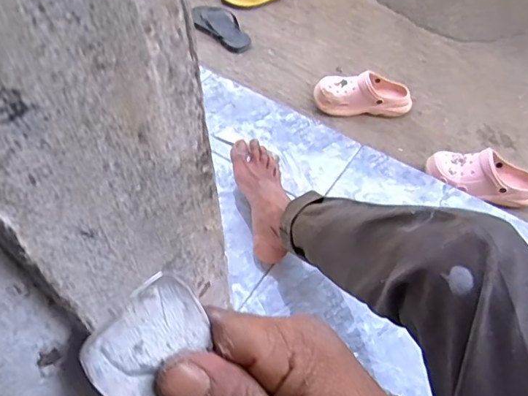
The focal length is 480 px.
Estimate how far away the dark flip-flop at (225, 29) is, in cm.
128.2
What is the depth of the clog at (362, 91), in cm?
116.4
